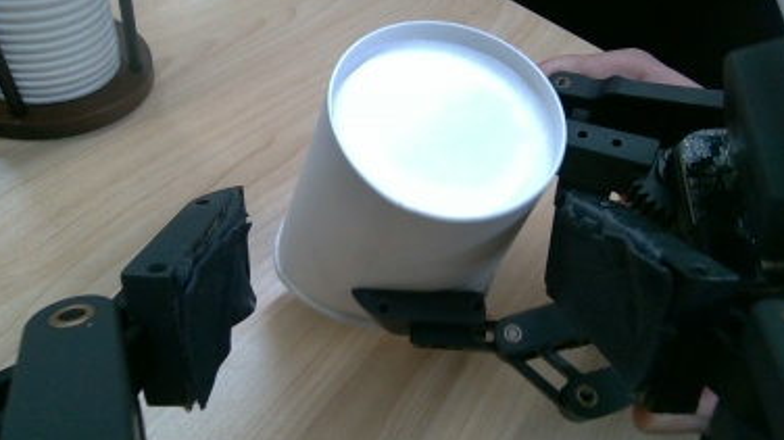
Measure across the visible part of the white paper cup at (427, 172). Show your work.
Actual size ≈ 7.5 cm
Edges: (388, 289), (476, 30)
Size in pixels = √((476 − 388)² + (289 − 30)²) = 274 px
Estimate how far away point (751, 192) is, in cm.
10.0
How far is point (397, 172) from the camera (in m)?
0.104
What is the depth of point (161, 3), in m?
0.324
